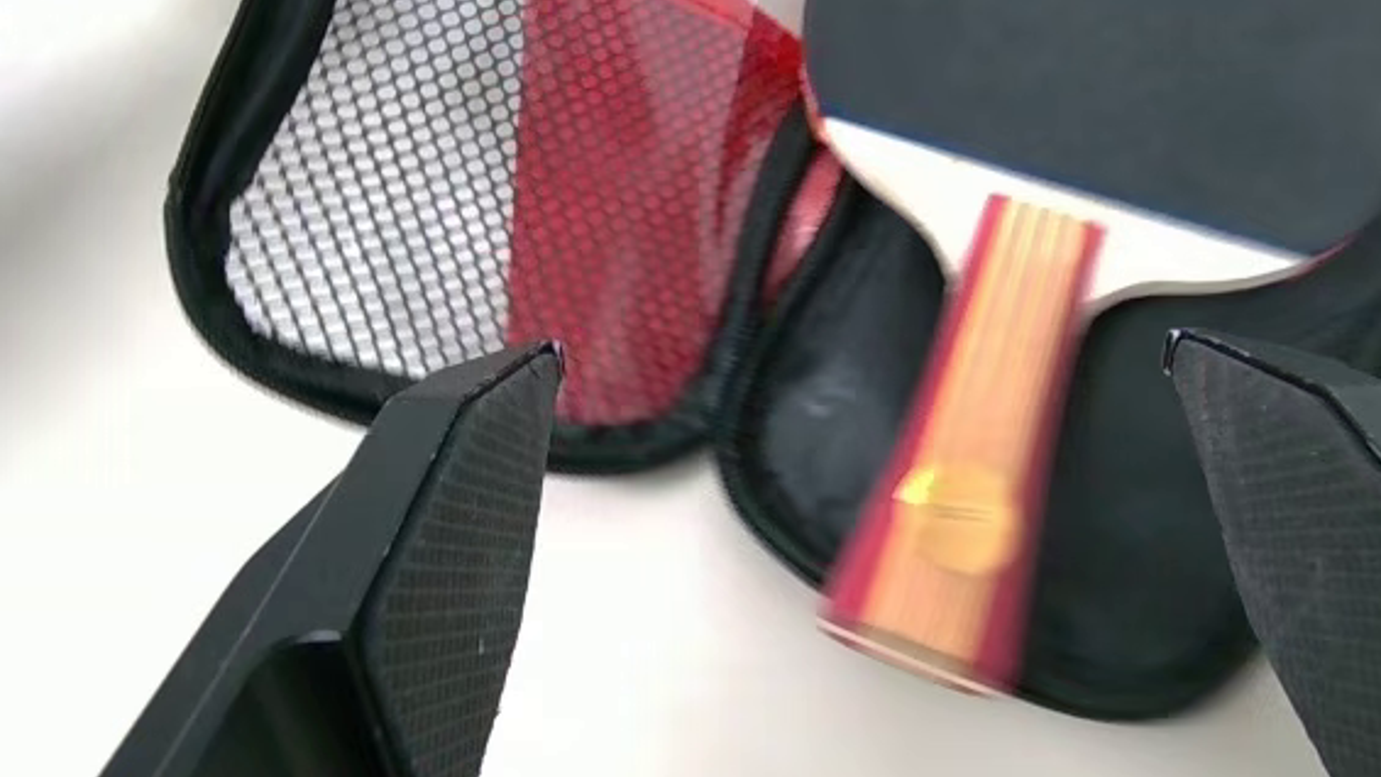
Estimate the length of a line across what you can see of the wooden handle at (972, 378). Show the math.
Actual size ≈ 9.0 cm
Endpoints: (914, 670), (1009, 196)
Apparent size = √((1009 - 914)² + (670 - 196)²) = 483 px
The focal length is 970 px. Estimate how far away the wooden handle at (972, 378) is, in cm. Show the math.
Distance = focal length × actual size / apparent size = 970 × 9.0 / 483 = 18.1 cm
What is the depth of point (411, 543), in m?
0.066
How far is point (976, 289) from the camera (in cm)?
18.4
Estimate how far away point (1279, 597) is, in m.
0.085
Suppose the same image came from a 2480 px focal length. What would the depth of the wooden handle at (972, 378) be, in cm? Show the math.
Distance = focal length × actual size / apparent size = 2480 × 9.0 / 483 = 46.2 cm
